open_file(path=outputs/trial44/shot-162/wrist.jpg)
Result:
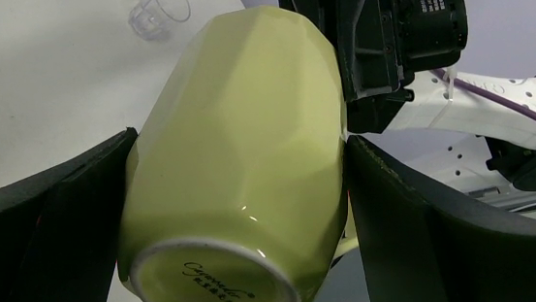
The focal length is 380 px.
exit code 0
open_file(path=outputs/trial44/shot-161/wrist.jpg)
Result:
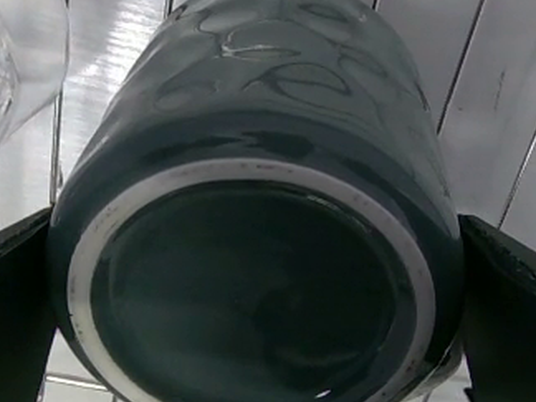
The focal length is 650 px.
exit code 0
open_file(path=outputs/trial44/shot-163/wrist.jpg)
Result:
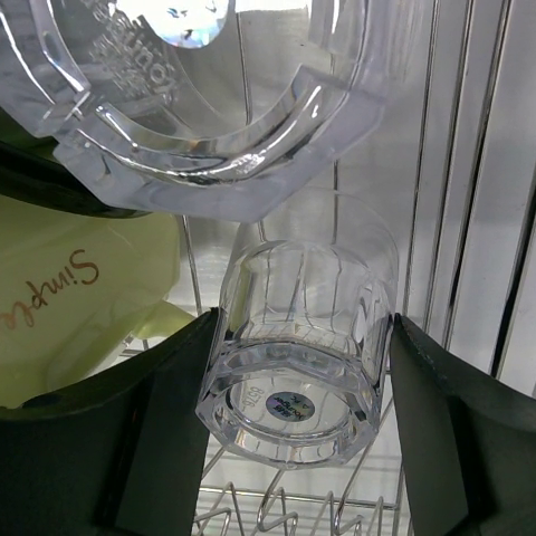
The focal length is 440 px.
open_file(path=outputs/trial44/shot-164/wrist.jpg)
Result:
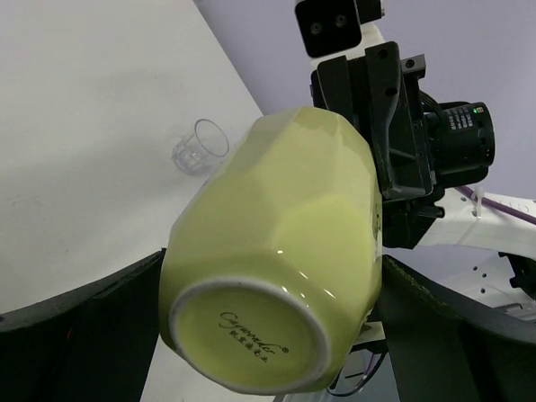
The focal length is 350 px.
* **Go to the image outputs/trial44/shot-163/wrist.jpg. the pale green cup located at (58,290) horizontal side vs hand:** left
